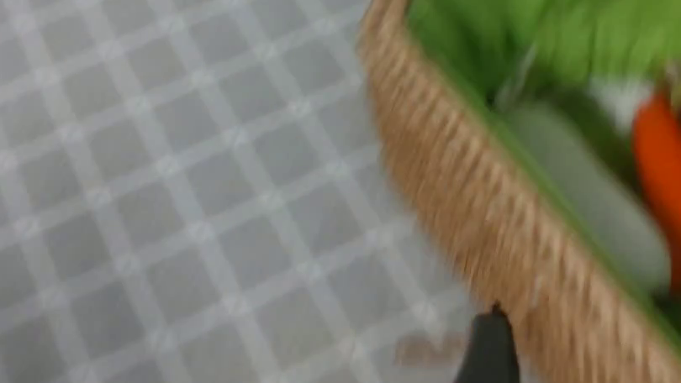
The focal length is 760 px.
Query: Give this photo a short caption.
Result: Blurry close-up over a checked surface
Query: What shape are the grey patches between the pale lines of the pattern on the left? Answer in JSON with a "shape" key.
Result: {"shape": "square"}
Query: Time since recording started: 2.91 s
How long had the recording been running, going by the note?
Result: 2.91 s
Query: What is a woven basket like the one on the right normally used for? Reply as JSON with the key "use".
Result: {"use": "holding and carrying things"}
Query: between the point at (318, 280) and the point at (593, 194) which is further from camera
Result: point at (318, 280)
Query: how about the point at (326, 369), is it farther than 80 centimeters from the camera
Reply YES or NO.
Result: NO.
